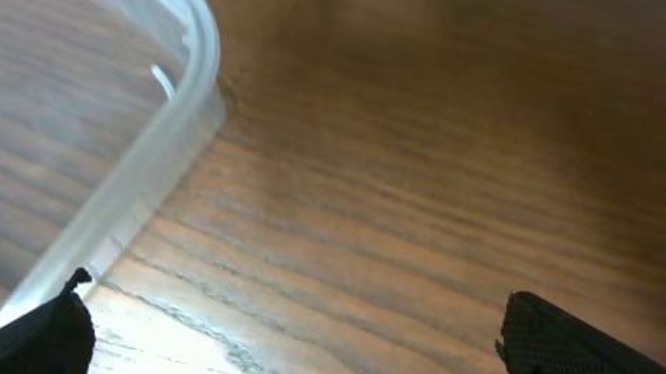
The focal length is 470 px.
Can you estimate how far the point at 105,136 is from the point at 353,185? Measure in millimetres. 105
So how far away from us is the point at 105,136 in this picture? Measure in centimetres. 18.5
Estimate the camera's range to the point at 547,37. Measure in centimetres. 20.0
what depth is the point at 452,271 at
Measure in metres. 0.198
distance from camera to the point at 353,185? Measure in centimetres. 19.4
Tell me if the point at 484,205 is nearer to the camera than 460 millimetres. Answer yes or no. Yes.
